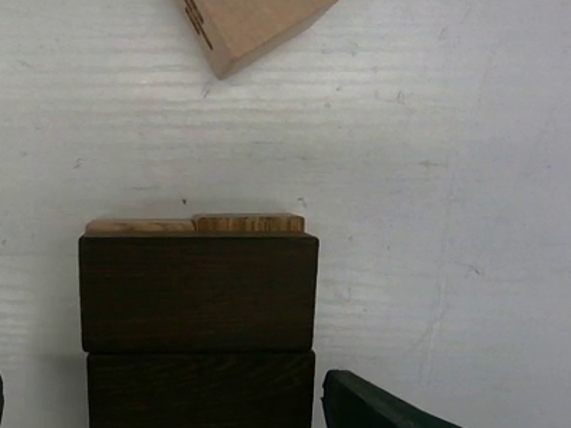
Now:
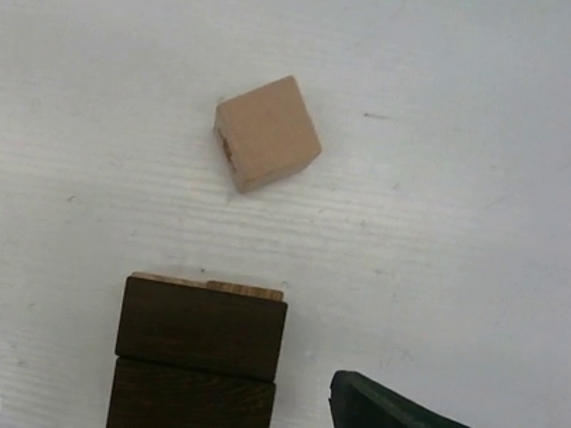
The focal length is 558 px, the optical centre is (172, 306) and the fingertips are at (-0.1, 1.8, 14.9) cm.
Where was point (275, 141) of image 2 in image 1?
out of view
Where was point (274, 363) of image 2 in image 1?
[310, 325]
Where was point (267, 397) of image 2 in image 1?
[305, 371]
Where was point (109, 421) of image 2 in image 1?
out of view
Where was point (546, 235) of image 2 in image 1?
out of view
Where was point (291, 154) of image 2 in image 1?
[299, 5]
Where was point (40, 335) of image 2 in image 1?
out of view
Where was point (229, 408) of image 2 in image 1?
[255, 395]
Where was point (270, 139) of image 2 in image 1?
out of view
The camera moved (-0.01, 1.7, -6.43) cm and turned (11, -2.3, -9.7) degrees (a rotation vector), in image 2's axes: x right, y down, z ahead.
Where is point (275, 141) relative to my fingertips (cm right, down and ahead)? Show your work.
In image 1: out of view, so can't triangulate
Depth by eye ~ 19.7 cm
Right of the camera = (x - centre x) * depth / focal length = (275 - 172) * 19.7 / 558 = 3.6 cm
Down from the camera = (y - centre y) * depth / focal length = (141 - 306) * 19.7 / 558 = -5.8 cm
From the fingertips = (right, down, depth) - fingertips = (3.6, -5.8, 19.7) - (-0.1, 1.8, 14.9) = (3.7, -7.6, 4.8) cm
Between the fingers? no
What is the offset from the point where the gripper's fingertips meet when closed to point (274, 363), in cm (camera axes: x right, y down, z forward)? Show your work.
In image 1: (310, 325)
Lens distortion: small
Without the rotation = (310, 325) rotated by (-11, 2.3, 9.7) degrees = (324, 461)
Shift in y = 461 - 363 = 98 px
Pixels from centre = 461 - 306 = 155 px
Depth = (focal length * move down - pixels from centre * move ahead) / shift = (558 * 1.7 - 155 * (-6.43)) / 98 = (948.6 - (-996.65)) / 98 = 1945.25 / 98 = 19.8 cm
Right of the camera = (x - centre x) * depth / focal length = (274 - 172) * 19.8 / 558 = 3.6 cm
Down from the camera = (y - centre y) * depth / focal length = (363 - 306) * 19.8 / 558 = 2.0 cm
From the fingertips = (right, down, depth) - fingertips = (3.6, 2.0, 19.8) - (-0.1, 1.8, 14.9) = (3.7, 0.2, 4.9) cm
Between the fingers? no
